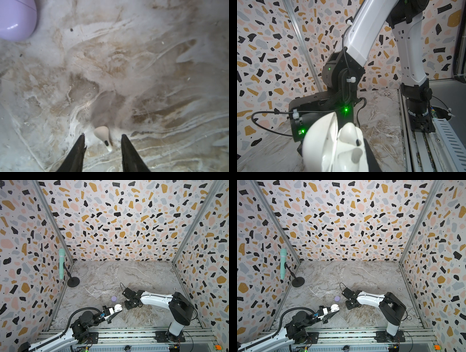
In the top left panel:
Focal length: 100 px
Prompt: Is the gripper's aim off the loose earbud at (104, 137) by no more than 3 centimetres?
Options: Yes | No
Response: Yes

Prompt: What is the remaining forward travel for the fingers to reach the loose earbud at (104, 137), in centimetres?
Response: 1.2 centimetres

